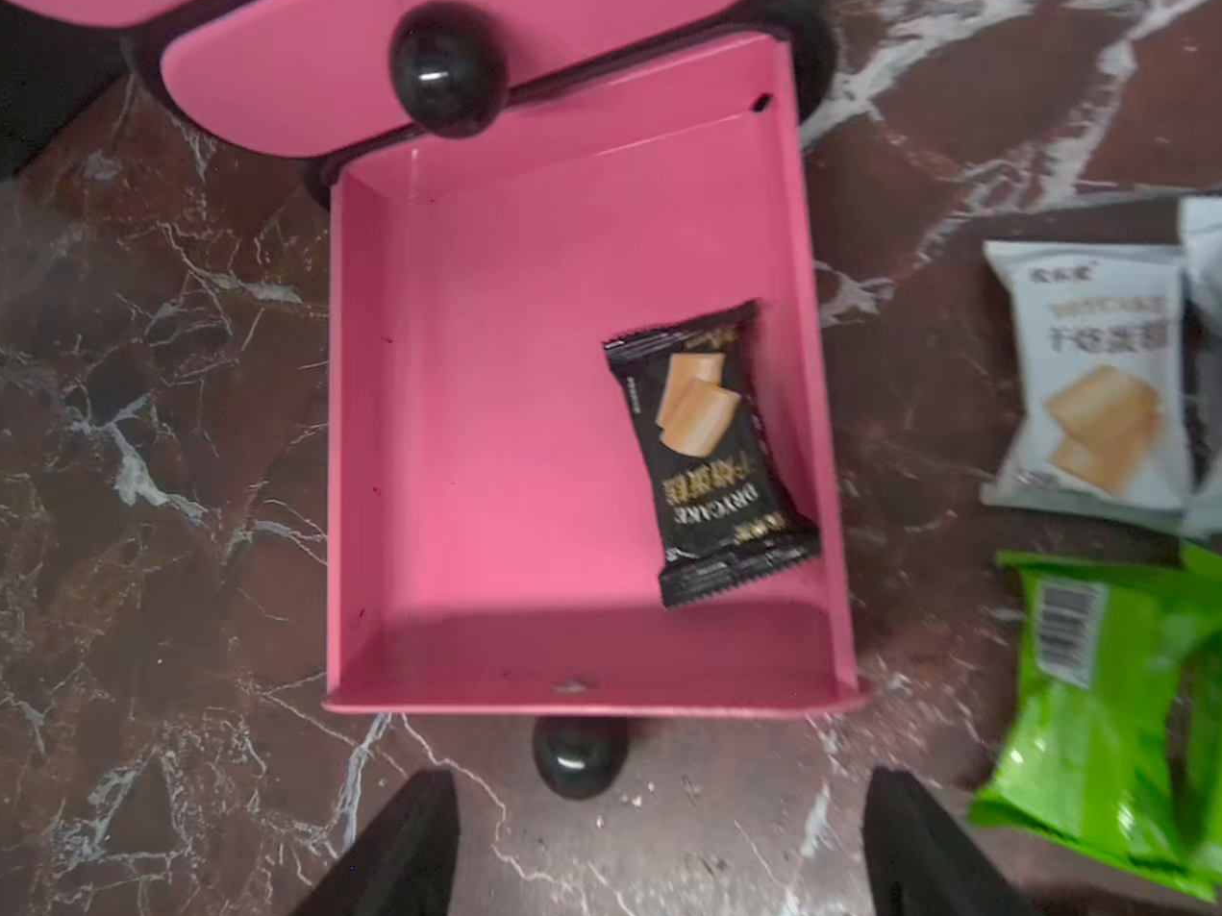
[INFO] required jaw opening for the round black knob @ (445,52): 2.9 cm
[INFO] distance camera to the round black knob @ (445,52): 16.1 cm
